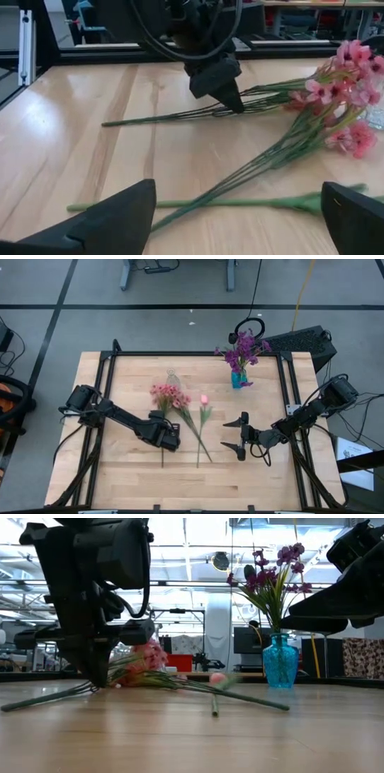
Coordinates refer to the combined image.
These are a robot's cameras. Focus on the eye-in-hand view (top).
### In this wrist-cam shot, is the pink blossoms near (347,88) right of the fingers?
Yes.

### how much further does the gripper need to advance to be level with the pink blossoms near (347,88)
About 19 cm.

